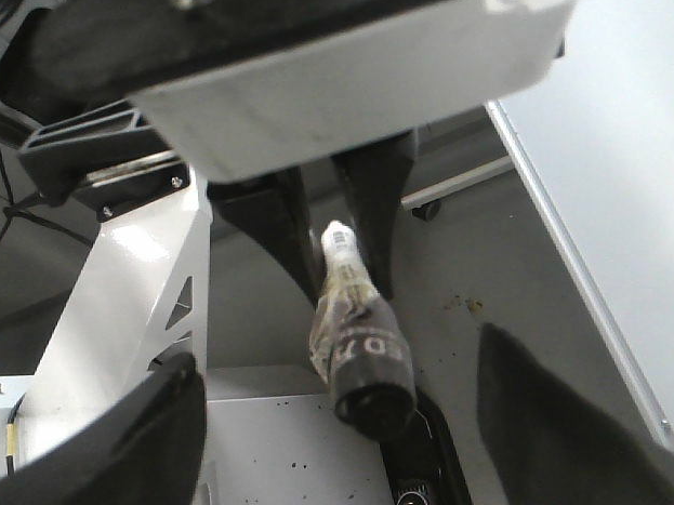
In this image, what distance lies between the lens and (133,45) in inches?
2.75

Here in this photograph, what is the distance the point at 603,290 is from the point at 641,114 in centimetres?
12.4

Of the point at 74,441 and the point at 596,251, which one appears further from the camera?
the point at 596,251

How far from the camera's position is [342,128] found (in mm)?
88

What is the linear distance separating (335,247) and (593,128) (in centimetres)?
26.8

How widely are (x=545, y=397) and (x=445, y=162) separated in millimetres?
1261

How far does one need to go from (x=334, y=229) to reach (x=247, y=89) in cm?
14.4

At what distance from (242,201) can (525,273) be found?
3.525 feet

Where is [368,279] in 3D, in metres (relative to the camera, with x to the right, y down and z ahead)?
(0.011, 0.009, 0.179)

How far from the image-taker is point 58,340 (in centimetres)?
51.4

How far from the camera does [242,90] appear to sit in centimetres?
7.5

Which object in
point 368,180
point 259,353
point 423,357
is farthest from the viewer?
point 259,353

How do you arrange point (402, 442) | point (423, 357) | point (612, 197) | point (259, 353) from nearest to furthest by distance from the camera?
point (612, 197) < point (402, 442) < point (423, 357) < point (259, 353)

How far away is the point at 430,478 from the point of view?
2.978 ft

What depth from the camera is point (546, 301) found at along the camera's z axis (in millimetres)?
1089

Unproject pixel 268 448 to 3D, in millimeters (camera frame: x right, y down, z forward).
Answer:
(-83, 239, 659)

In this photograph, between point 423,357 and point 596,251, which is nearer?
point 596,251

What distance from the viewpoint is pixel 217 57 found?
0.231 ft

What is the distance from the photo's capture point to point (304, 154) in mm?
90

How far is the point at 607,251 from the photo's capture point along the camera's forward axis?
37.8cm

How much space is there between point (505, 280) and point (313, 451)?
611 millimetres

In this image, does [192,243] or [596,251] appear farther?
[192,243]

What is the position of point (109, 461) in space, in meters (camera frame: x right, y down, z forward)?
(-0.032, 0.030, 0.077)
